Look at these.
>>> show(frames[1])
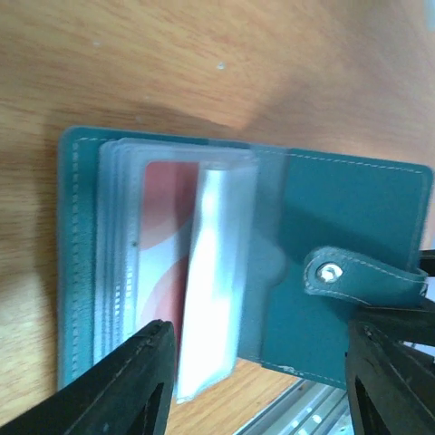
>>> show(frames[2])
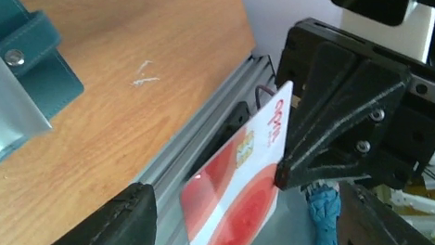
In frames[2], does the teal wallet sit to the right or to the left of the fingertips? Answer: Left.
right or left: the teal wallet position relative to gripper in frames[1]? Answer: Right.
